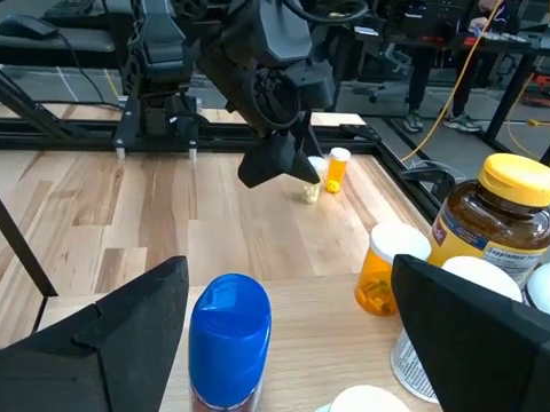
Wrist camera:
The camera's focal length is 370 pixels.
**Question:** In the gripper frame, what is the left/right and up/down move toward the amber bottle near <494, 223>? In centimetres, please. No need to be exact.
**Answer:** Shift 15 centimetres right and 4 centimetres down.

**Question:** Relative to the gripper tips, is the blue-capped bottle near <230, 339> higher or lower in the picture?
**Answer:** The blue-capped bottle near <230, 339> is lower in the picture.

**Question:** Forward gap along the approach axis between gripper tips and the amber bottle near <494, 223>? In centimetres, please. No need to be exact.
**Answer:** Roughly 13 centimetres.

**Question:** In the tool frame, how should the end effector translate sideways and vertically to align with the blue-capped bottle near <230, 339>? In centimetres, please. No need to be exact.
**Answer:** You'd move 2 centimetres left and 6 centimetres down.

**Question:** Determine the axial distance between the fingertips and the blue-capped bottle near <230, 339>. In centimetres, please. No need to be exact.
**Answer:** Roughly 4 centimetres.

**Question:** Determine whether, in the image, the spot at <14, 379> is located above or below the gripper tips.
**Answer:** The spot at <14, 379> appears below the gripper tips in the image.

